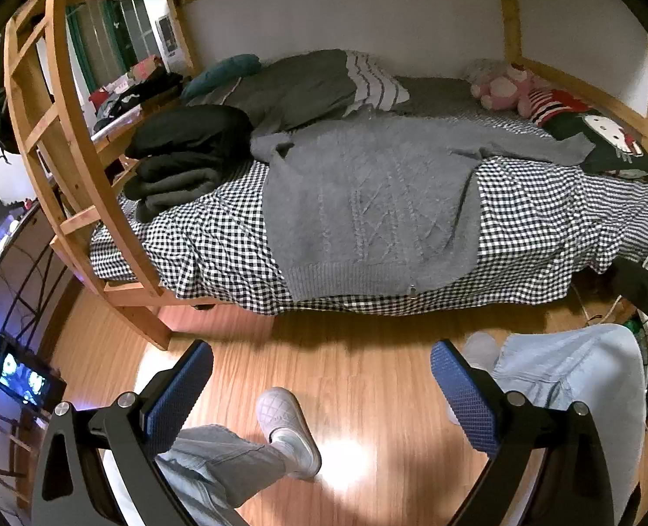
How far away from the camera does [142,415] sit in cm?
6.3

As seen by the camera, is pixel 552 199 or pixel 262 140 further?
pixel 262 140

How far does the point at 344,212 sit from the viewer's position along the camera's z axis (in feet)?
1.588

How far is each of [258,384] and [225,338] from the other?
0.229m

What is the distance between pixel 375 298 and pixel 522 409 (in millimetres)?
458

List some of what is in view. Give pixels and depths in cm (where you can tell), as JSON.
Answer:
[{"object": "bed", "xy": [545, 225], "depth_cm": 42.6}, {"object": "gray cable-knit cardigan", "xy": [370, 206]}]

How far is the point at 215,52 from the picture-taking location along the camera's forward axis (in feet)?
3.885

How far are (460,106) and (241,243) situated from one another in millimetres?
910

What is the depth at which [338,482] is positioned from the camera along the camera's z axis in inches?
21.01

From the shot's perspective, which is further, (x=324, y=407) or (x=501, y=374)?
(x=324, y=407)

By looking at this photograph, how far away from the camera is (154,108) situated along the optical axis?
1.009m

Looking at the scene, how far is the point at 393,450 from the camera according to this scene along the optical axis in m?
0.571

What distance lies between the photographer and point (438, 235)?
1.487 feet

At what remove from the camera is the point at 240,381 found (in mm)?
783

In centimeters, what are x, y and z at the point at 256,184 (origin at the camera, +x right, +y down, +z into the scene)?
(-15.2, -17.8, 58.6)

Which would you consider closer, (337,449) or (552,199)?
(552,199)

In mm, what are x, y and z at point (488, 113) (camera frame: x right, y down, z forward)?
(593, -547, 734)

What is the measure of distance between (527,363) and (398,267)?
1.061 feet
